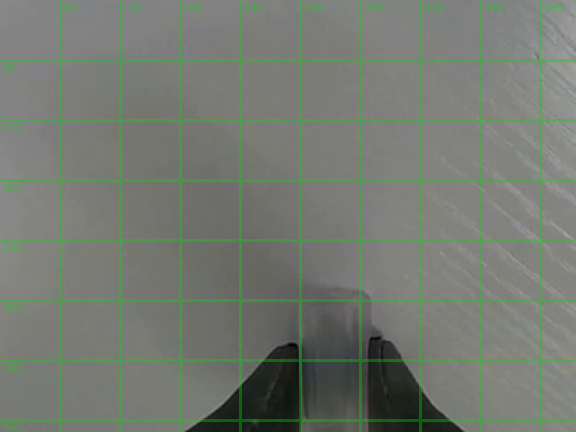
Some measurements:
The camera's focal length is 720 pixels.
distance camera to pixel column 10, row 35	0.15 m.
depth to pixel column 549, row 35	0.13 m.
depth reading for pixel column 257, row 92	0.14 m.
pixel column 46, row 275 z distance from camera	0.16 m.
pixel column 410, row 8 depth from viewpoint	0.13 m.
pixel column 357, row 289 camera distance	0.14 m.
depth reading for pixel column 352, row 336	0.15 m.
